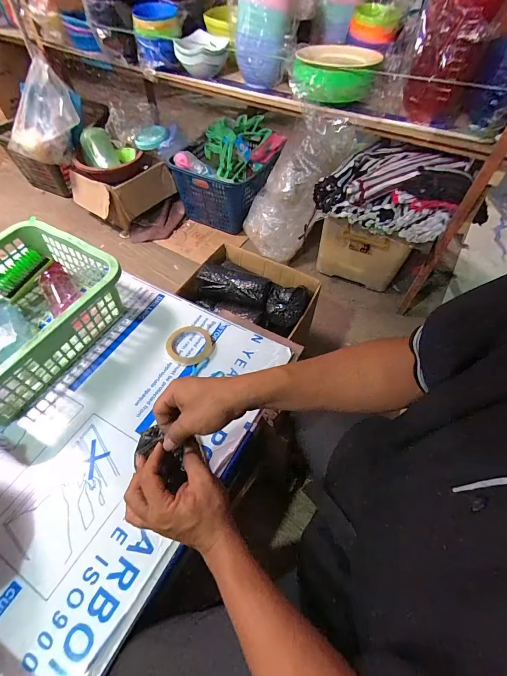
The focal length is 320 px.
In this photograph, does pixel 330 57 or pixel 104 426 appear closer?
pixel 104 426

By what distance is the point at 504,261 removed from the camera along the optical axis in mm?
1614

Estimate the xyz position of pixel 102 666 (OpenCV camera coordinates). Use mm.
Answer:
(-197, 428, 411)

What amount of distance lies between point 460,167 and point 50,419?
137.6 centimetres

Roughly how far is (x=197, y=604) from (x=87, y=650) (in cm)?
15.0

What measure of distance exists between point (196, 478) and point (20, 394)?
1.534ft

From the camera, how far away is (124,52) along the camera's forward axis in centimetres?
107.7

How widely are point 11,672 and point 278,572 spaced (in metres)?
0.641

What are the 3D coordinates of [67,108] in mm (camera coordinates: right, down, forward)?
(-737, -903, 1273)

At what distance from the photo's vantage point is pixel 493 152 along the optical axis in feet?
2.799

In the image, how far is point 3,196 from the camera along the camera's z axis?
168.9cm

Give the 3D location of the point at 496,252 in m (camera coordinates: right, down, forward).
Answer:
(1.195, -0.422, 1.623)

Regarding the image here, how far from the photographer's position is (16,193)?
1.712 metres

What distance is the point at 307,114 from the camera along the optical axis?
101.4 centimetres

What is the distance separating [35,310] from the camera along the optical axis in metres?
0.747

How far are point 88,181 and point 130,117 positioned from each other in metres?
0.349

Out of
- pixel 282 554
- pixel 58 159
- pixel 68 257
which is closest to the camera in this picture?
pixel 68 257

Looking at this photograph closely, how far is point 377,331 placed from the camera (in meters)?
1.336

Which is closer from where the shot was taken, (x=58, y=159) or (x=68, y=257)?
(x=68, y=257)

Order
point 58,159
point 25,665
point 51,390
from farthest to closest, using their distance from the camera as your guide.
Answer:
point 58,159, point 51,390, point 25,665

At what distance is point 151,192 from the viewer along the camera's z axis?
1.659 meters

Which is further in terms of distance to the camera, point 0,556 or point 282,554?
point 282,554

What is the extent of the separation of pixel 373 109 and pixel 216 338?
2.875ft
